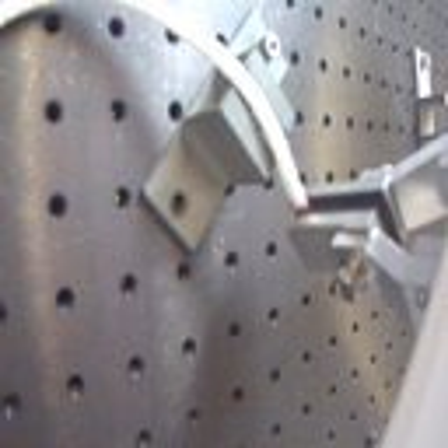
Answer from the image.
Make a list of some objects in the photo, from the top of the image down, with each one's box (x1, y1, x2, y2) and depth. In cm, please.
- metal angle bracket: [144, 10, 294, 252]; 14.1 cm
- metal angle bracket: [413, 49, 448, 147]; 27.9 cm

